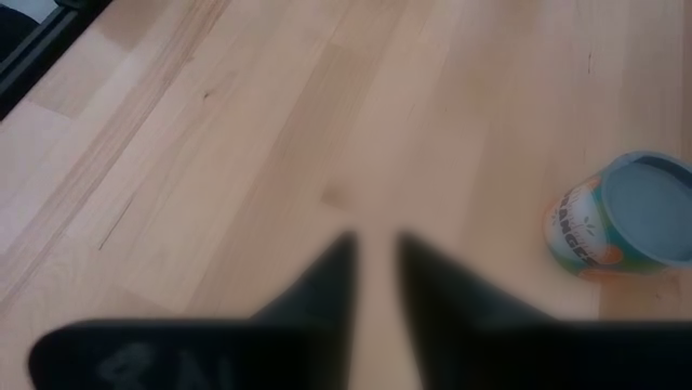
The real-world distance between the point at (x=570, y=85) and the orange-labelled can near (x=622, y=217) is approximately 14.2 cm.
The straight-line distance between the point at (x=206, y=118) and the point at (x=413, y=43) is 17.5 cm.
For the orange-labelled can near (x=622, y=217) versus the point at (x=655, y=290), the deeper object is the point at (x=655, y=290).
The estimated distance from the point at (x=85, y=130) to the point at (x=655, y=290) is 39.7 cm.
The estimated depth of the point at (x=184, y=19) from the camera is 28.7 cm.
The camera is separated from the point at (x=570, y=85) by 28.1 cm.
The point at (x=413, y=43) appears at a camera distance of 28.9 cm.
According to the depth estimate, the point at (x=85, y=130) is 24.6 cm from the camera.
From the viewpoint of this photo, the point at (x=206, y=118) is 25.4 cm away.
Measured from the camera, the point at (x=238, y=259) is 21.8 cm away.
